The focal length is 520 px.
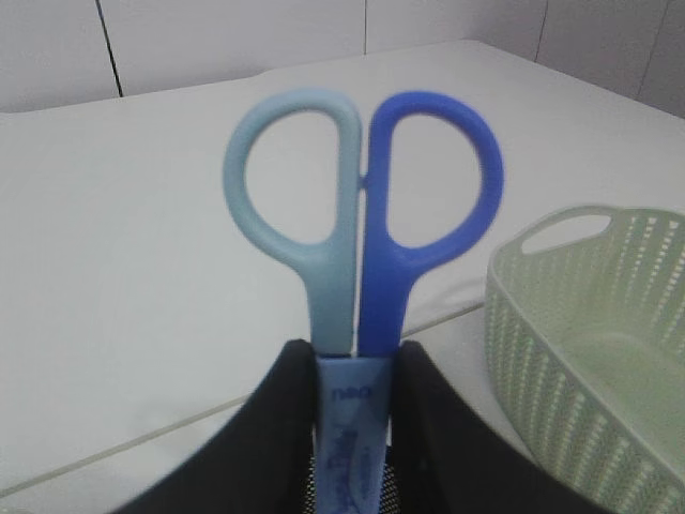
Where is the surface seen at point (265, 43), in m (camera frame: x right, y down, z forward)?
(-0.119, -0.303, 0.818)

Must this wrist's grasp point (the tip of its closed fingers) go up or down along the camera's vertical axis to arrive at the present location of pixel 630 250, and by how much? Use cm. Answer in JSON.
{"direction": "up", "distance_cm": 2.5}

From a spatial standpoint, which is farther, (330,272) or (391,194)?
(391,194)

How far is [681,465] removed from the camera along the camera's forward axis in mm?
287

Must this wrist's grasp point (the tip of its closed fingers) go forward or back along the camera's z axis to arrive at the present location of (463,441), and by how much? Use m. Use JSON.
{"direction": "back", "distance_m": 0.042}

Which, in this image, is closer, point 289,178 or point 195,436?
point 195,436

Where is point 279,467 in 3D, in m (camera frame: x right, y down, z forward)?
(-0.009, 0.031, 0.072)

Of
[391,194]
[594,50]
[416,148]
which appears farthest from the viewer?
[594,50]

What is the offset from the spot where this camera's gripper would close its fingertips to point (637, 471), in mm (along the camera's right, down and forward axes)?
(111, 58, 84)

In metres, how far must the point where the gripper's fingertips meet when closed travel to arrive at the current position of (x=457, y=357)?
0.246

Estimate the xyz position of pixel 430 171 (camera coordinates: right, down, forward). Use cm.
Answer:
(9.4, -7.2, 56.4)

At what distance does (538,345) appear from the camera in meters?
0.243

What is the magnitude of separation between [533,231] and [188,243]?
28.8cm

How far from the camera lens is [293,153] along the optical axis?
0.601m

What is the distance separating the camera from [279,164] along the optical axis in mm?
580

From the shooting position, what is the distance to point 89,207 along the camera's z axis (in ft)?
1.670

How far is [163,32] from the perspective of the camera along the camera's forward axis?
745mm

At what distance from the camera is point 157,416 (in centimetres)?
31.5

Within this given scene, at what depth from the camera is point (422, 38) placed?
3.076 ft

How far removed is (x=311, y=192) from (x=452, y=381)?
26.0 centimetres

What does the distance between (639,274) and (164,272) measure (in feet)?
1.140

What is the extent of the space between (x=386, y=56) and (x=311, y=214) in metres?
0.505

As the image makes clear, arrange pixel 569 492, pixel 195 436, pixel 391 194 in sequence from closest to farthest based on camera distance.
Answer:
pixel 569 492
pixel 195 436
pixel 391 194

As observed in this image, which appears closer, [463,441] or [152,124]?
[463,441]

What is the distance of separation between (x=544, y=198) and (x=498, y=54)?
477 millimetres

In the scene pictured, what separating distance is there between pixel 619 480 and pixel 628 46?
122.9cm

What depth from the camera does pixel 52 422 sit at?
0.311 metres
